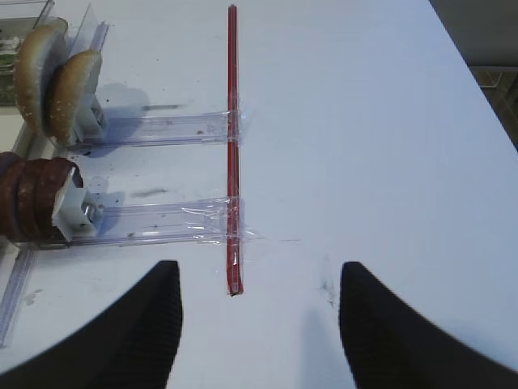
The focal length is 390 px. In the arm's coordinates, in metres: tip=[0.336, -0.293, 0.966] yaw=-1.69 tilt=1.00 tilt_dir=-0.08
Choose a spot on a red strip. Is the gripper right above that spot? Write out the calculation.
Red strip: pixel (232, 146)
Where the gripper would land: (276, 386)
Error right in the image ≈ -0.038 m
Error up in the image ≈ 0.210 m
Image right, in the arm's axes = (cos(yaw), sin(yaw)) = (cos(-1.69), sin(-1.69)) = (-0.119, -0.993)
Image up, in the arm's axes = (-sin(yaw), cos(yaw)) = (0.993, -0.119)
Move = error right × image right + error up × image up = -0.038 × (-0.119, -0.993) + 0.210 × (0.993, -0.119) = (0.213, 0.013) m
Target = tip + move = (0.336, -0.293) + (0.213, 0.013) = (0.549, -0.280) m
Length of the move = √(0.213² + 0.013²) = 0.213 m
Lined up (within 0.02 m)? 0.213 ≥ 0.02, so no
